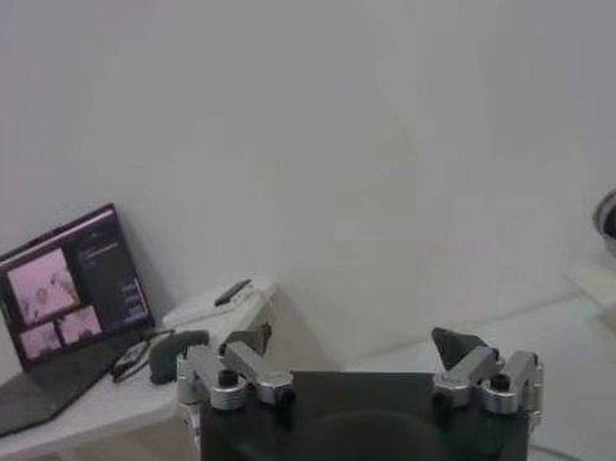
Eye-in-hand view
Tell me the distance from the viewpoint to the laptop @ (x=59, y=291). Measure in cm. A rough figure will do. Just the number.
87
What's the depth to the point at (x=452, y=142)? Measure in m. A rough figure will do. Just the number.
0.63
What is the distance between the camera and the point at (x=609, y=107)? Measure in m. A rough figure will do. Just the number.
0.56
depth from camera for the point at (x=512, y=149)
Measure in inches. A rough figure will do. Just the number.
24
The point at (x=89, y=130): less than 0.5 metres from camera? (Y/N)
N.
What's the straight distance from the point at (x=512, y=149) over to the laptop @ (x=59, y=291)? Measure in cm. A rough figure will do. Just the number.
89
